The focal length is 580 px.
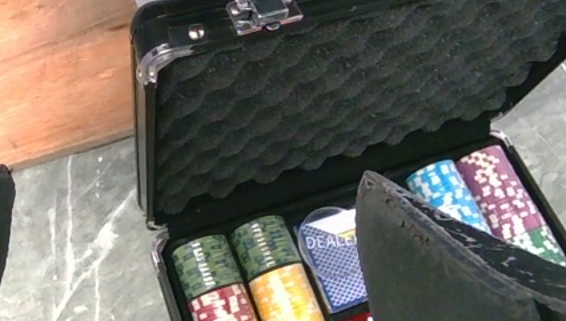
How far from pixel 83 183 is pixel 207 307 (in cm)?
14.0

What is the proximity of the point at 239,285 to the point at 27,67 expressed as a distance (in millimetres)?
246

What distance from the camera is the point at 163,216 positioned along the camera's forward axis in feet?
1.27

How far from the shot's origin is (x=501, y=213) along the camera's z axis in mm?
449

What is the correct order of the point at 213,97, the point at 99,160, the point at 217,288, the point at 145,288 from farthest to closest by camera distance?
1. the point at 99,160
2. the point at 145,288
3. the point at 217,288
4. the point at 213,97

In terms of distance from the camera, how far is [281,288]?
38.8cm

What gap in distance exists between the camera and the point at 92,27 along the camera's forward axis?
1.546ft

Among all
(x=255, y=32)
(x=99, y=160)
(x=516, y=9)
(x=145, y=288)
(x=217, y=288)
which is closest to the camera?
(x=255, y=32)

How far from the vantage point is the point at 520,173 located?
1.560 ft

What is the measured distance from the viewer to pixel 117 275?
0.41 metres

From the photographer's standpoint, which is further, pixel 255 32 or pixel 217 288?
pixel 217 288

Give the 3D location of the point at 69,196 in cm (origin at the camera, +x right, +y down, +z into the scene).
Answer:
(-16.2, 2.8, 42.4)

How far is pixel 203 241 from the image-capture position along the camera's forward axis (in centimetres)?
38.7

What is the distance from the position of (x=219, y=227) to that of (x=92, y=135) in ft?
0.41

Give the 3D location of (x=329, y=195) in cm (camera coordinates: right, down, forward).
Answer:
(3.2, 2.4, 42.7)

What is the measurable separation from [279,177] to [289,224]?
3.4 cm

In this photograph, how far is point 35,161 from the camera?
42.0 centimetres

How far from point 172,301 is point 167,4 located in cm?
22.7

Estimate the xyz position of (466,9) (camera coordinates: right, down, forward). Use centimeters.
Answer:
(9.5, -8.0, 31.1)

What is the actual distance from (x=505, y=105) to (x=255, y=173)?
21.1 centimetres

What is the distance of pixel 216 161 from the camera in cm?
35.4

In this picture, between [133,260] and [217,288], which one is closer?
[217,288]
